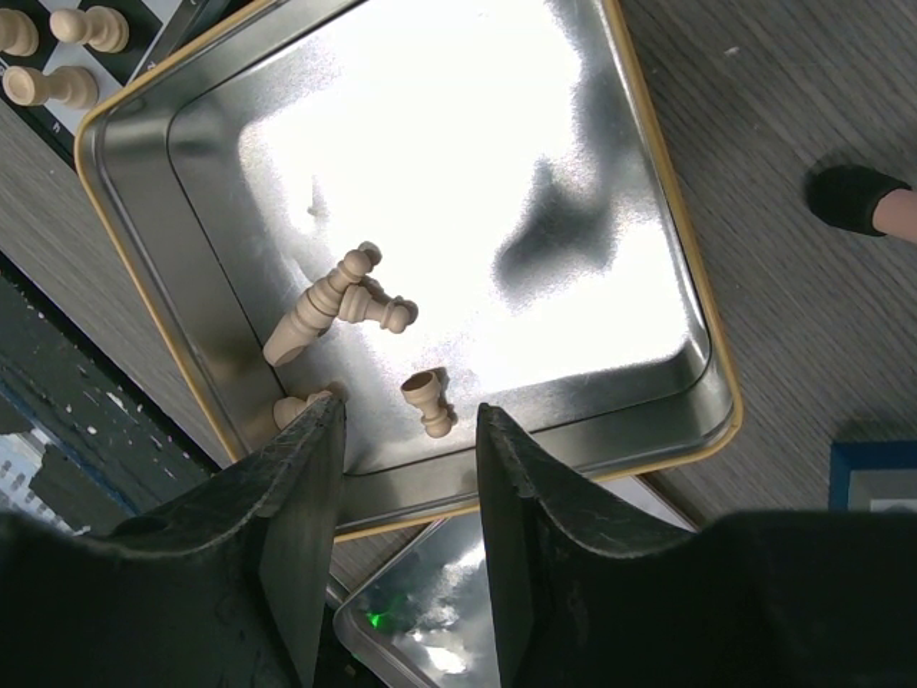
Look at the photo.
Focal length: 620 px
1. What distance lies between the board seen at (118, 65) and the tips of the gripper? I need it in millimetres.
198
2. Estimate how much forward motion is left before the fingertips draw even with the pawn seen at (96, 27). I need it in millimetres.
151
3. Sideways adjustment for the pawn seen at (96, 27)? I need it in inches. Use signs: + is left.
4.6
